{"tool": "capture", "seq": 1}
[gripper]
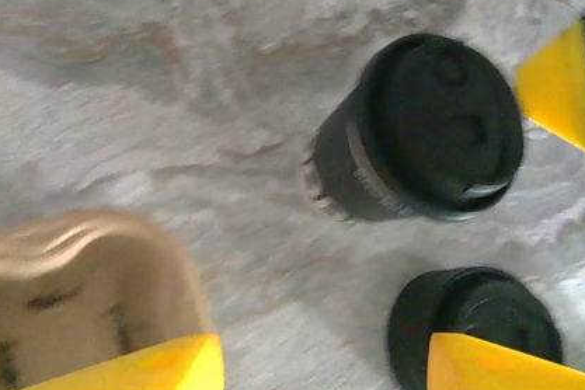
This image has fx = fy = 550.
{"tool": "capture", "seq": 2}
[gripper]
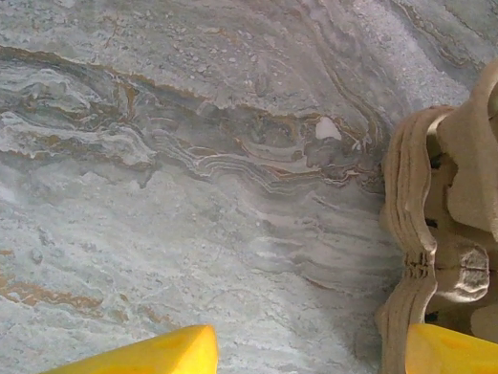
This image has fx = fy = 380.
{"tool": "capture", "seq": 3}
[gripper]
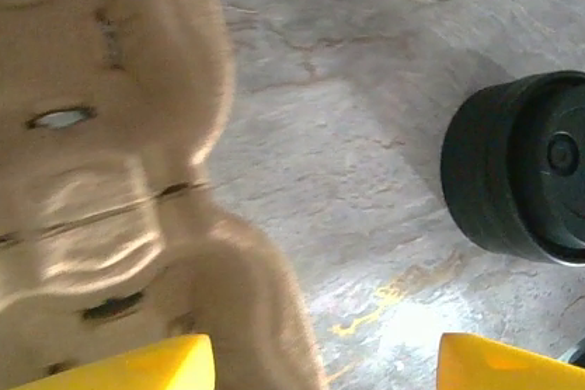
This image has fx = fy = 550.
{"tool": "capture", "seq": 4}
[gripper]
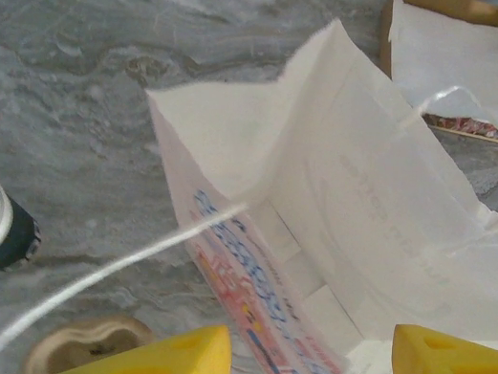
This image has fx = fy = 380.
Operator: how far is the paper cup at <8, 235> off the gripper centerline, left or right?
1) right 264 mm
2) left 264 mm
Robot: 2
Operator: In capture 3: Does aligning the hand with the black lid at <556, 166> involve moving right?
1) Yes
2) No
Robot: 1
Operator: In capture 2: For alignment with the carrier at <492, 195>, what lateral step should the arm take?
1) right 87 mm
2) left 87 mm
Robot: 1
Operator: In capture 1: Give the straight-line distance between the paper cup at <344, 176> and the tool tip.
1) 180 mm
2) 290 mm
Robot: 1
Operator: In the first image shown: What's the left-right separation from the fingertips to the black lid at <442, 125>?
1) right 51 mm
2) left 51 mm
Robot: 1
